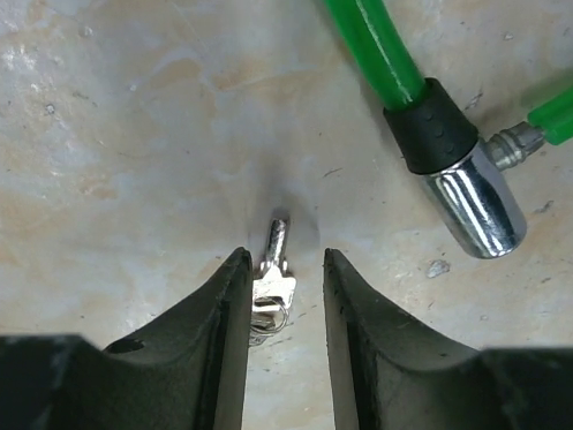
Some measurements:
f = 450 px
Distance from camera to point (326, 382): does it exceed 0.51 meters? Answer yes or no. No.
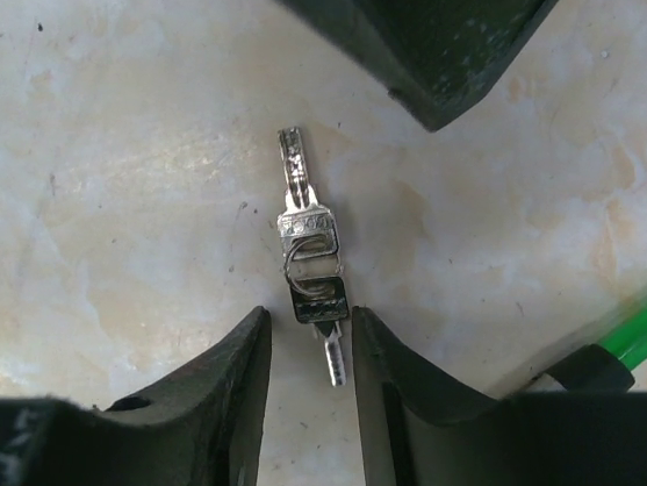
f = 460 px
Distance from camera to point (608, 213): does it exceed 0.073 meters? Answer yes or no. Yes.
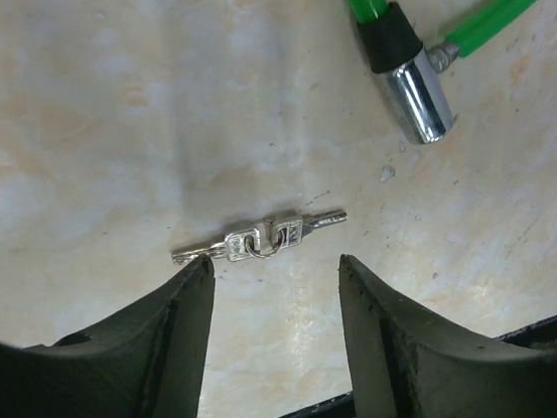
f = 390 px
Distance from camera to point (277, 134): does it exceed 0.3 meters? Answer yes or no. No.
